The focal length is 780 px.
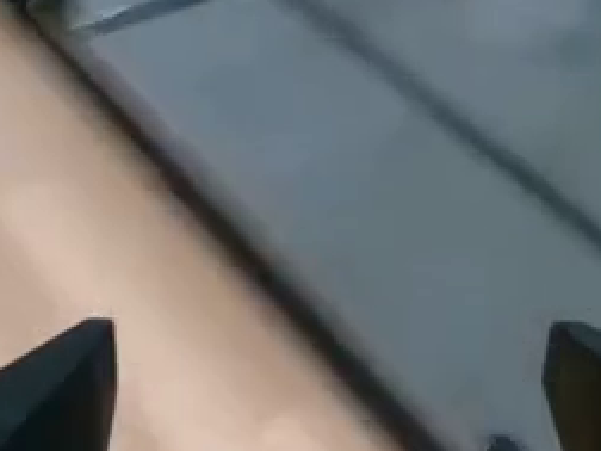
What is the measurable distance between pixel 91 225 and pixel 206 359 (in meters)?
0.119

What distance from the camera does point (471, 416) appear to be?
50.70 inches

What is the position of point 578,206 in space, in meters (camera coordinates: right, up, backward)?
(0.596, 0.041, -1.705)

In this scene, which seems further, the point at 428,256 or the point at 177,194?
the point at 428,256

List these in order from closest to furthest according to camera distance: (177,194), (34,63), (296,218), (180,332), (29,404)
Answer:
(29,404) < (180,332) < (177,194) < (34,63) < (296,218)

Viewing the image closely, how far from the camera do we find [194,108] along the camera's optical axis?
166.5cm

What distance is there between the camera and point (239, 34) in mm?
1886

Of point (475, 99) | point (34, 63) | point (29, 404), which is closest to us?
point (29, 404)

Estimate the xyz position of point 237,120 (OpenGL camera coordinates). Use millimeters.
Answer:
(-139, 226, -1670)

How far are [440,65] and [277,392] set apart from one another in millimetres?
1652

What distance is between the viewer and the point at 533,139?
6.003ft

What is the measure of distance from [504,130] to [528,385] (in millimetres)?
699

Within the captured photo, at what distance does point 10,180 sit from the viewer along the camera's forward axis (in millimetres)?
490

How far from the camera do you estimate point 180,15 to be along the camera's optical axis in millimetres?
1893

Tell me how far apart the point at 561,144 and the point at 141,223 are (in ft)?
5.055

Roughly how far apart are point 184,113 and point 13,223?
3.983 ft

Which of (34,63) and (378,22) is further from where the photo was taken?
(378,22)

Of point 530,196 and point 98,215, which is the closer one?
point 98,215

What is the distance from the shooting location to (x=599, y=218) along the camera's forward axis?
66.83 inches

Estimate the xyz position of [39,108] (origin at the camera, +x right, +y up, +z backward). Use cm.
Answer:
(-18.6, 8.3, -54.0)

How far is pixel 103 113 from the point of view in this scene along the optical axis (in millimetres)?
547

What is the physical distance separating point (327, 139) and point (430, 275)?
0.392m

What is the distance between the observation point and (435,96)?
1.868 meters
